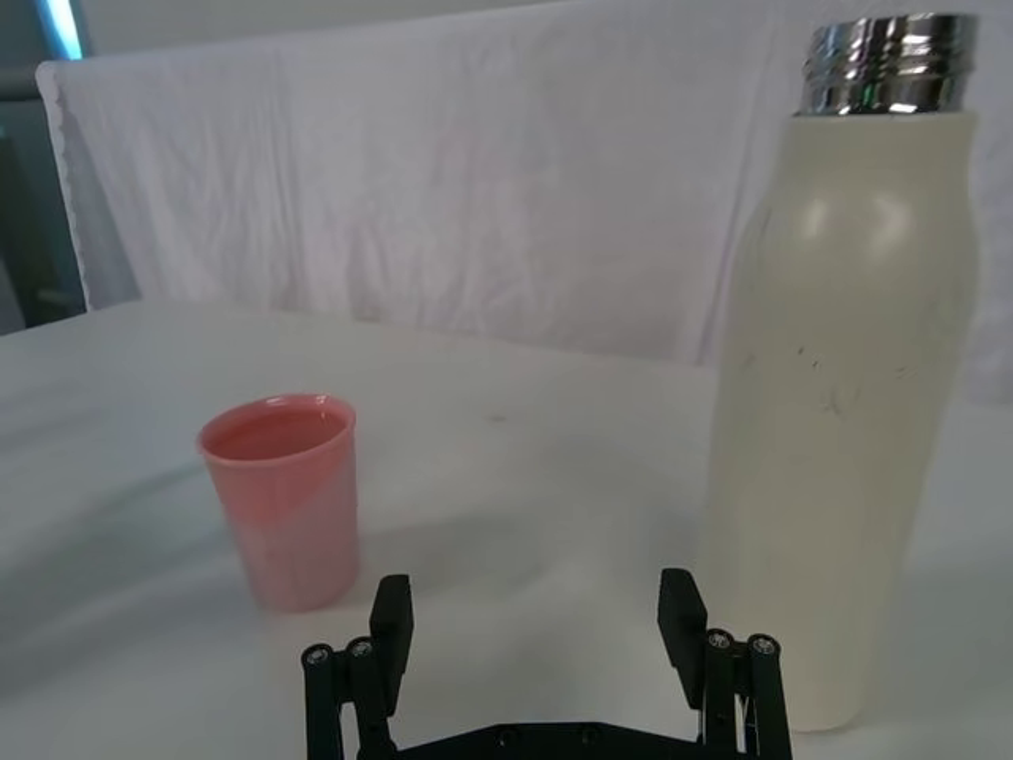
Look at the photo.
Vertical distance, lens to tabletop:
205 mm
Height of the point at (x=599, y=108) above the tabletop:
219 mm
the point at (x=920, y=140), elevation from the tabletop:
200 mm
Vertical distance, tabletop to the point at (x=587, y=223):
114 mm
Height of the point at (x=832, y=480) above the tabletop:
107 mm
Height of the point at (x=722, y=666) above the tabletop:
102 mm
